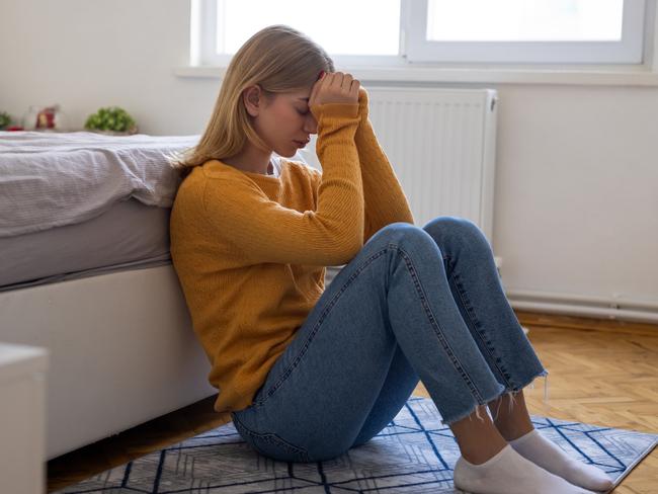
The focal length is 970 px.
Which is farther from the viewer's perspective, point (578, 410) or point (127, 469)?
point (578, 410)

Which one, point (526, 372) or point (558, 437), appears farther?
point (558, 437)

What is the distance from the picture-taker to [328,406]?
4.92 ft

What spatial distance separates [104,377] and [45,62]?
250cm

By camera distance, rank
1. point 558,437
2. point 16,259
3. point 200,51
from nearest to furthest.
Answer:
1. point 16,259
2. point 558,437
3. point 200,51

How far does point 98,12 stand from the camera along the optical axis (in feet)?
12.0

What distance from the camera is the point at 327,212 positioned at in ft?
4.94

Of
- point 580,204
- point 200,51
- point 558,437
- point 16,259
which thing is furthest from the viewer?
point 200,51

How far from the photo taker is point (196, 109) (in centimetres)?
353

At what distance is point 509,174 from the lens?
311 centimetres

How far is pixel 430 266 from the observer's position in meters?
1.42

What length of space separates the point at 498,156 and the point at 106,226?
71.4 inches

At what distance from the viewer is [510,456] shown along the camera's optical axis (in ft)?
4.79

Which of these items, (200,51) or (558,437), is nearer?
(558,437)

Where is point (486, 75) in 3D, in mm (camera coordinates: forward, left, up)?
(3076, -502, 547)

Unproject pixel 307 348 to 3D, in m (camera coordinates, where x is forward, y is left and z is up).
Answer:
(1.49, 0.03, -0.16)

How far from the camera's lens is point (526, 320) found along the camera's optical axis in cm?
305

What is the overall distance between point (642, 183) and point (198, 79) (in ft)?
5.22

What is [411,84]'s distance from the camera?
321 cm

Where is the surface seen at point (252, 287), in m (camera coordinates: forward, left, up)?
(1.57, 0.12, -0.07)

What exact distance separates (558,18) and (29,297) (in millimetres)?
2205

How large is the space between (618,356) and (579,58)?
1.00m

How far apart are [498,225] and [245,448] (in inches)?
63.8
